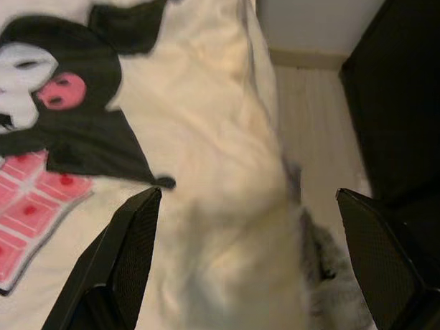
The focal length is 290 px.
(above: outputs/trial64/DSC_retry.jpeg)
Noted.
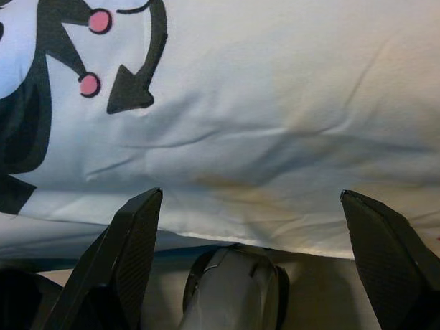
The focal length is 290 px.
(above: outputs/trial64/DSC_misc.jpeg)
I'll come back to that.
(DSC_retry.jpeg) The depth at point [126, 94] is 24.5cm.
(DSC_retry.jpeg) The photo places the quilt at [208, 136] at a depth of 23.3cm.
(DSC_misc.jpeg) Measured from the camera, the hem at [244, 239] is 19.7cm away.
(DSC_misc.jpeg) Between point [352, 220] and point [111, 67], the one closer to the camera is point [352, 220].
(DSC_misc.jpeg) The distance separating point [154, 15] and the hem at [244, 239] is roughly 14.4cm.
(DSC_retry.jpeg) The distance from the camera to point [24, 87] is 22.1cm.
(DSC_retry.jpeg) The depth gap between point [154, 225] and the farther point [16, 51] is 13.8cm.
